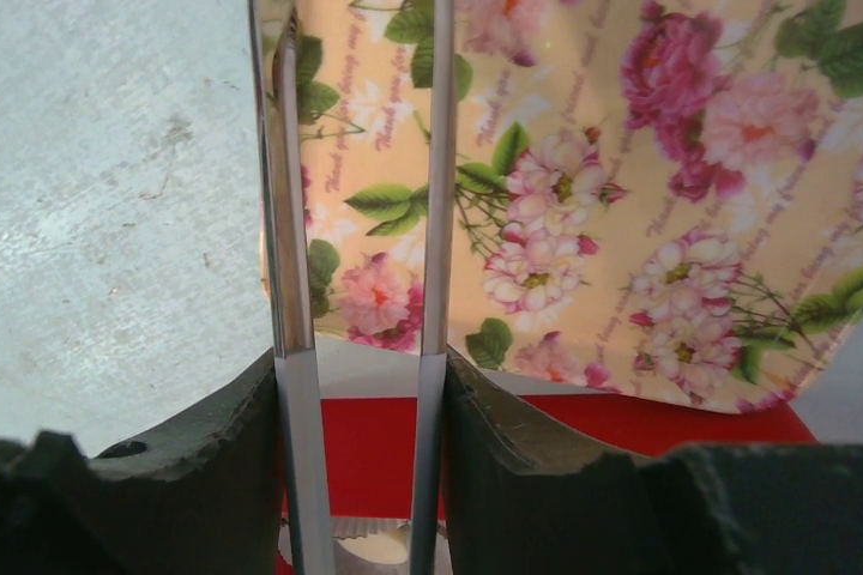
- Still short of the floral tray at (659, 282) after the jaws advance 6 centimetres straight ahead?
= Nope.
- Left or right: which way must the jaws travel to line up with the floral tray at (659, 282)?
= right
